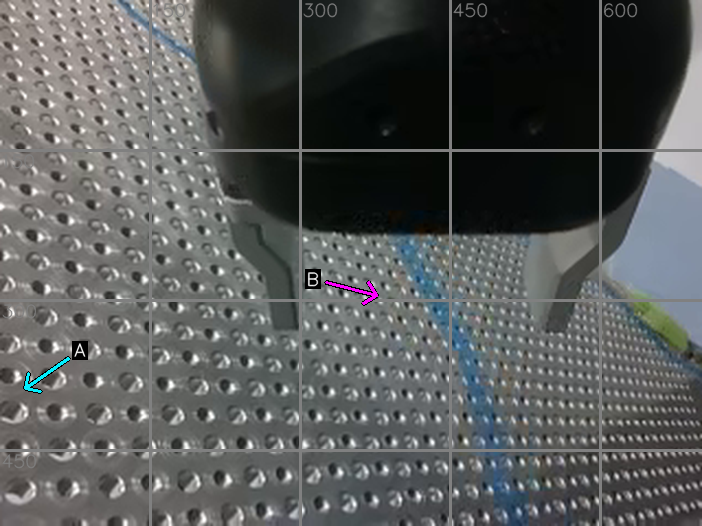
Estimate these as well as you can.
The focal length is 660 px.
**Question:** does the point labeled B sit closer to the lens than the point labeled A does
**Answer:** no

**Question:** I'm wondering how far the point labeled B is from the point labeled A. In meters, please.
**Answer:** 0.223

